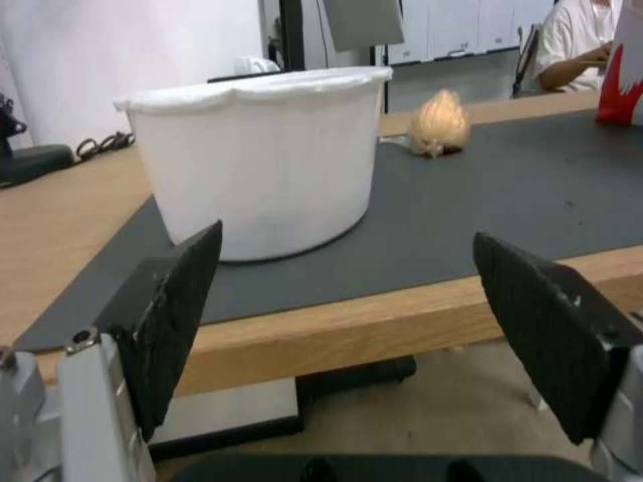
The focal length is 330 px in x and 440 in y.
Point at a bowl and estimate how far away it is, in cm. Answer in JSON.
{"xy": [262, 160], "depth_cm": 20.8}
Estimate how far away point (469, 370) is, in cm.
122.0
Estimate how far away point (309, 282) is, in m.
0.225
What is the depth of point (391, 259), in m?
0.237
